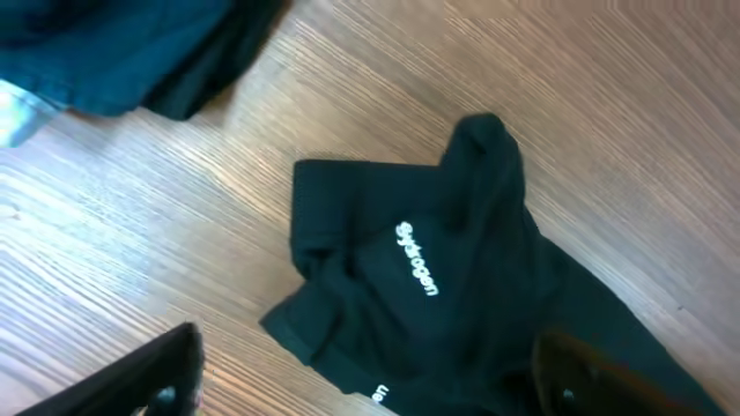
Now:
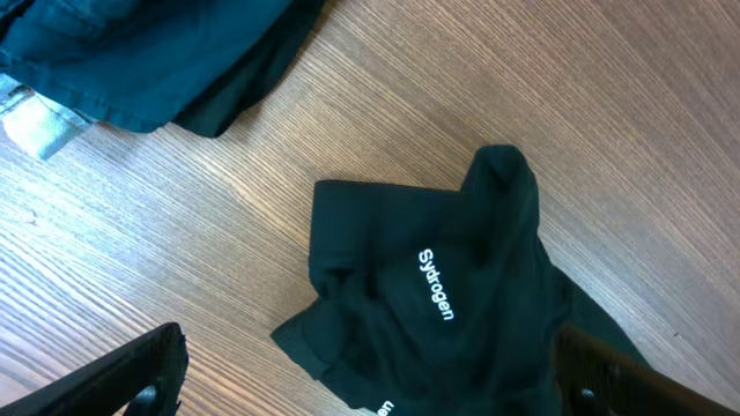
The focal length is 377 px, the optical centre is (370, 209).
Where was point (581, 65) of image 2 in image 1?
[563, 29]
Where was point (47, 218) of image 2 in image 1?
[29, 212]
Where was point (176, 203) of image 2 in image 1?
[156, 191]
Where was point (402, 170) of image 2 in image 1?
[383, 147]
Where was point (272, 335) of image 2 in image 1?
[260, 322]
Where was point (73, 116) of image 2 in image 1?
[38, 101]
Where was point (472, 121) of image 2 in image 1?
[452, 94]
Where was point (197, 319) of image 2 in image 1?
[185, 308]
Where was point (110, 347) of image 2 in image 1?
[100, 339]
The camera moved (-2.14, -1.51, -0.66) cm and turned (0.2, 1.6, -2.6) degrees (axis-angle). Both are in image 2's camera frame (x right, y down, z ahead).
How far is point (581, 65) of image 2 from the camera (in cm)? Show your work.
In image 1: (563, 29)
Lens distortion: small
Corrected for the turn = (563, 29) rotated by (-0.2, -1.6, 2.6) degrees = (557, 42)
Shift in x = 557 - 581 = -24 px
Pixels from centre = 557 - 370 = 187 px
Depth = (focal length * move right - pixels from centre * move ahead) / shift = (377 * (-2.14) - 187 * (-0.66)) / (-24) = (-806.78 - (-123.42)) / (-24) = -683.36 / (-24) = 28.5 cm
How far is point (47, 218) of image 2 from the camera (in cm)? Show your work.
In image 1: (29, 212)
Lens distortion: small
Corrected for the turn = (29, 212) rotated by (-0.2, -1.6, 2.6) degrees = (10, 197)
Shift in x = 10 - 47 = -37 px
Pixels from centre = 10 - 370 = -360 px
Depth = (focal length * move right - pixels from centre * move ahead) / shift = (377 * (-2.14) - (-360) * (-0.66)) / (-37) = (-806.78 - 237.6) / (-37) = -1044.38 / (-37) = 28.2 cm
